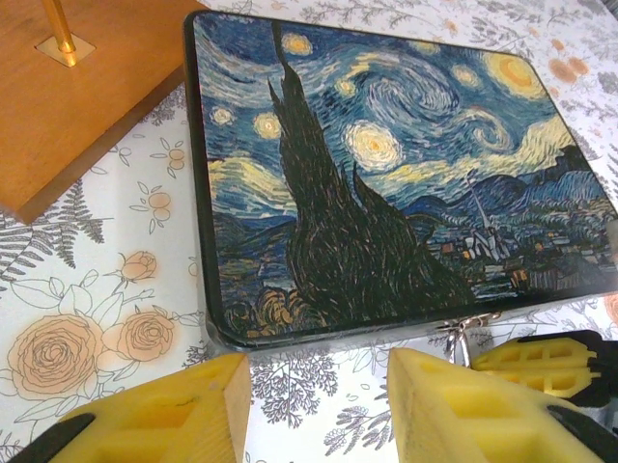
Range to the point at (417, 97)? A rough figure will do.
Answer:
22cm
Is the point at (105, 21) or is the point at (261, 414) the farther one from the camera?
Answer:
the point at (105, 21)
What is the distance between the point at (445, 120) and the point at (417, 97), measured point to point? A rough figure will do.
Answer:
2cm
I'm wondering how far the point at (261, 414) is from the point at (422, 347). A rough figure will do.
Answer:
11cm
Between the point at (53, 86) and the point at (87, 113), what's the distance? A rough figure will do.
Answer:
3cm
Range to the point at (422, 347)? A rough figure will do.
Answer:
24cm
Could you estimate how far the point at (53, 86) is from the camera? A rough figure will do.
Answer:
23cm
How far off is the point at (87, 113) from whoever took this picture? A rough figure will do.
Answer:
23cm
